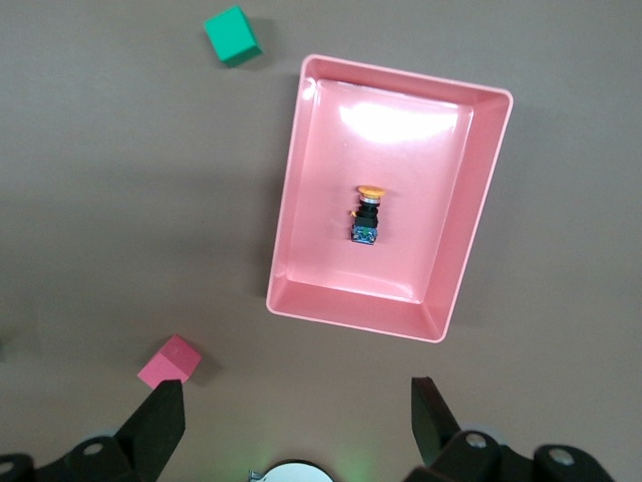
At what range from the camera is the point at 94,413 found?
2.299 feet

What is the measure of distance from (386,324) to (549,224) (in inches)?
11.02

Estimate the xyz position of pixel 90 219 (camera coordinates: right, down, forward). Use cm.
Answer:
(-36.2, -3.6, 60.0)

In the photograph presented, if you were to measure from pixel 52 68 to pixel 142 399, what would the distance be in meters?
0.547

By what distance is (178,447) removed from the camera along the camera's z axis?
71.1cm

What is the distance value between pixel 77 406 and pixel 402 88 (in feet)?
2.513

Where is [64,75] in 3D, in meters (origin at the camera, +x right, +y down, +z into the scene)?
(-0.367, -0.236, 0.544)

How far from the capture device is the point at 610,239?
1.842ft

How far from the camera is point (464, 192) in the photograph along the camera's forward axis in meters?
0.517

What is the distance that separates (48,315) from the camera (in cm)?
65.1

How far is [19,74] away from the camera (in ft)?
1.796

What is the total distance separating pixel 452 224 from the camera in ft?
1.765

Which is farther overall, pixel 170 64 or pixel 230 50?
pixel 170 64

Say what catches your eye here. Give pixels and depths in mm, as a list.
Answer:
- tray (401, 79): 455 mm

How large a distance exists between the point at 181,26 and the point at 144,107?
0.121 metres

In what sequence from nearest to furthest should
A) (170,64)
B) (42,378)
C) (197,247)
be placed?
(170,64), (197,247), (42,378)

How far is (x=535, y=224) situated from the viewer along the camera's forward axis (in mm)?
562

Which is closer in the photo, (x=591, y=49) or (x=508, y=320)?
(x=591, y=49)
